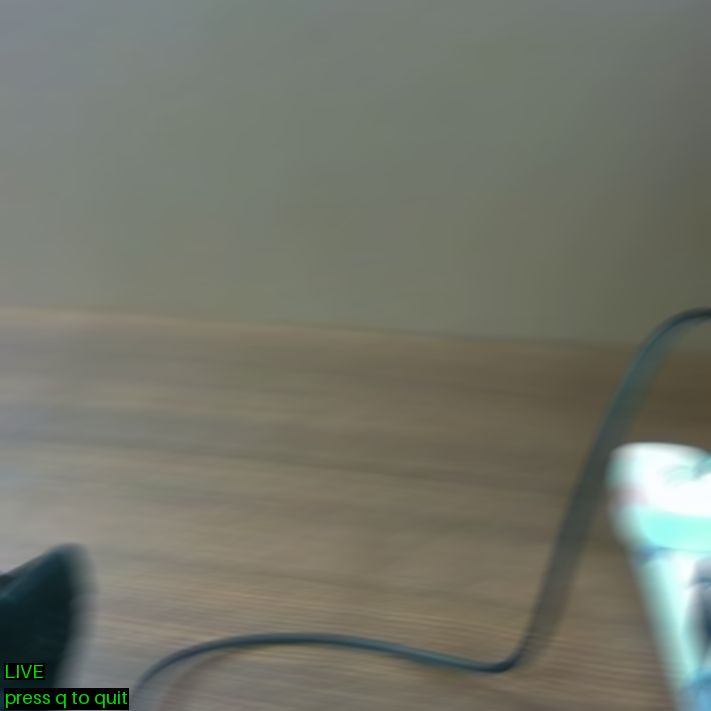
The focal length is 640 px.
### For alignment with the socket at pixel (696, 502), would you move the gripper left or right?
right

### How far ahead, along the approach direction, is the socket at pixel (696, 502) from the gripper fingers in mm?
196

